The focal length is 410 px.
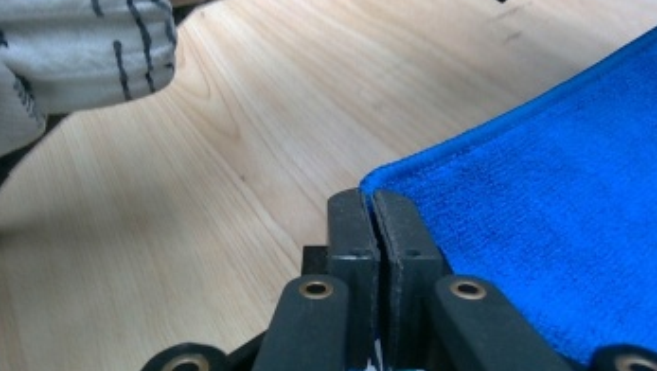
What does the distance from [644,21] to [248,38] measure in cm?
24.3

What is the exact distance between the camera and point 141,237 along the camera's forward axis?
7.18 inches

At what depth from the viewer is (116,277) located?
171 millimetres

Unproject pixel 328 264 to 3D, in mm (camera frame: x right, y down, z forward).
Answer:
(0, 15, 76)

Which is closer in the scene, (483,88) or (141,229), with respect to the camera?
(141,229)

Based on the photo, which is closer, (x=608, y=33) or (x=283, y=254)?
(x=283, y=254)

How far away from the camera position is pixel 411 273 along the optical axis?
0.243 ft

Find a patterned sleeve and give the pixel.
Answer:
[46, 48]

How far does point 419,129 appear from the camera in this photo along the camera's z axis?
208 millimetres

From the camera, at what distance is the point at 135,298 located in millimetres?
164

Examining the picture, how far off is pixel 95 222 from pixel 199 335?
0.265 ft

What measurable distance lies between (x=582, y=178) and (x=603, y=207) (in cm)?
1.4

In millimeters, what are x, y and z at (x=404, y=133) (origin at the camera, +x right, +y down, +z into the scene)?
(38, -26, 207)

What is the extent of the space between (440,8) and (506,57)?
6.5 cm

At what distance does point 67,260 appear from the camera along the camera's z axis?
179 millimetres

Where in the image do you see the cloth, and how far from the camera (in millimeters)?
[595,186], 163 millimeters

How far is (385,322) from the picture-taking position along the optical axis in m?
0.078

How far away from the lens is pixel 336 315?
2.47 inches

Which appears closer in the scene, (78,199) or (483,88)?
(78,199)
